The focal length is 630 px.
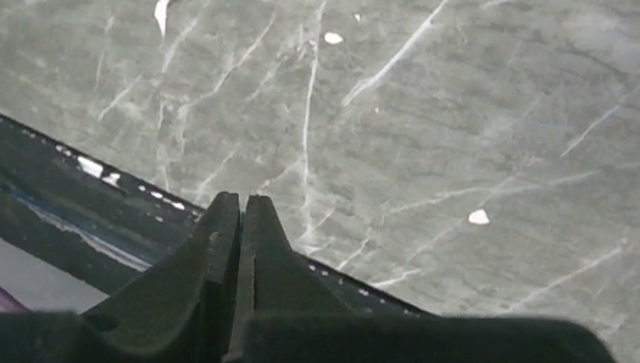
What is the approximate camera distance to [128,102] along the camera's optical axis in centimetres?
33.7

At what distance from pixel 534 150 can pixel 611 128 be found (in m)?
0.031

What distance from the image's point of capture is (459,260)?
0.316 metres

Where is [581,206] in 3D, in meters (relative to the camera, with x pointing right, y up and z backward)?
(0.110, -0.010, -0.275)

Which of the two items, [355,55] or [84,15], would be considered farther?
[84,15]

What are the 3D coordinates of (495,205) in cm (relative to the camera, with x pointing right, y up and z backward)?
(7.8, -1.0, -29.0)

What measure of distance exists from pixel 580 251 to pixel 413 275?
0.082 metres

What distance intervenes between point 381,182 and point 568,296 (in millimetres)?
100

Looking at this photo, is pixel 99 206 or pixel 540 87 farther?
pixel 99 206

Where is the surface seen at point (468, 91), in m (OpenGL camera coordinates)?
(0.061, 0.038, -0.262)

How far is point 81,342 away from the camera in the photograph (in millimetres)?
35

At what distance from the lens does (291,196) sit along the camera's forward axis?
33.3 cm

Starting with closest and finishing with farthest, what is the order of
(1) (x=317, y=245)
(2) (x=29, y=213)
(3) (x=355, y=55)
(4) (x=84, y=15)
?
(3) (x=355, y=55) < (4) (x=84, y=15) < (1) (x=317, y=245) < (2) (x=29, y=213)

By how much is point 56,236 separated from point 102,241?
43 millimetres

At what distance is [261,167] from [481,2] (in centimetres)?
14.3

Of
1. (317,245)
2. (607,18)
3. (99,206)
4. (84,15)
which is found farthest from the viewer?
(99,206)

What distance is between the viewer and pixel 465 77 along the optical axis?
0.849 ft

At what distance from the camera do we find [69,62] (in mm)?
336

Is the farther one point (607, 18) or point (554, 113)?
point (554, 113)

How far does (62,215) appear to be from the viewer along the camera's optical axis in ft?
1.364

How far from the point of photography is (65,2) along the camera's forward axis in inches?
12.25

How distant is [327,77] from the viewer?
282 mm

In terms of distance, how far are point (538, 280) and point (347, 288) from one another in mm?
102
